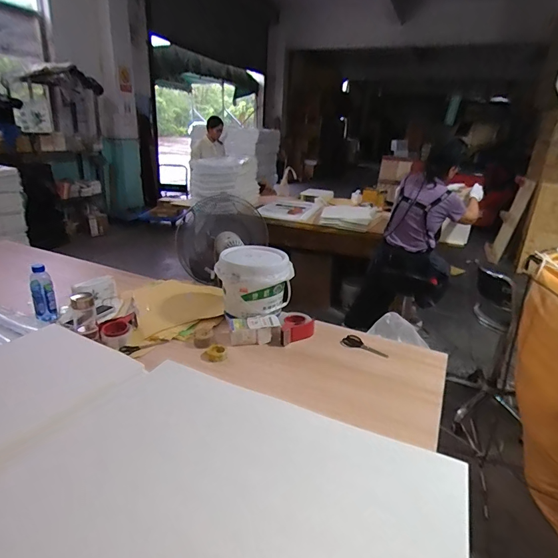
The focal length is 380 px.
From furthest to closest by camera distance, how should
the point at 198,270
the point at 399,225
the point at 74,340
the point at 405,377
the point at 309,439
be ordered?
the point at 399,225 → the point at 198,270 → the point at 405,377 → the point at 74,340 → the point at 309,439

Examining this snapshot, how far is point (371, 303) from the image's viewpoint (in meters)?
2.572

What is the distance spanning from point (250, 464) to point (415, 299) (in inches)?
83.84

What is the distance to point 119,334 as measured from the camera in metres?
1.245

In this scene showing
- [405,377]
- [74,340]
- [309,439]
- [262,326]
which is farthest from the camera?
[262,326]

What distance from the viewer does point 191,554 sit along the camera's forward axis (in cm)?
52.8

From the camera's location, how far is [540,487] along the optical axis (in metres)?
1.481

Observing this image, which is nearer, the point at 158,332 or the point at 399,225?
the point at 158,332

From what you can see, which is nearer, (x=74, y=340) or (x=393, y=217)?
(x=74, y=340)

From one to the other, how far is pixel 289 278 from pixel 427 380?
0.559 meters

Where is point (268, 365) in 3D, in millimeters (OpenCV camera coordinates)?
(-32, 269, 1190)

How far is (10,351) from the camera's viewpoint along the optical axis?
1002mm

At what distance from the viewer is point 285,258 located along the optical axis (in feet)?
4.585

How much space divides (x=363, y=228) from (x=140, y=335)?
1.916m

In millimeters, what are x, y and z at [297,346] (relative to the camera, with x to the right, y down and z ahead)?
(63, 232, 1307)

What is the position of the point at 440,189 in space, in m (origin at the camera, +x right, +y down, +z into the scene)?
(0.921, -0.511, 2.177)

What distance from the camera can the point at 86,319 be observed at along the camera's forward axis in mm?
1381

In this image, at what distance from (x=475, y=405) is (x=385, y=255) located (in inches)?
38.22

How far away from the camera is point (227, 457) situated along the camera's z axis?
586 millimetres

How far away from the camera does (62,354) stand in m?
1.009

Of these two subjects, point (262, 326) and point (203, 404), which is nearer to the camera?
point (203, 404)

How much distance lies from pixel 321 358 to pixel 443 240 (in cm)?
170.4

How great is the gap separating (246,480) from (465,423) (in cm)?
181.5
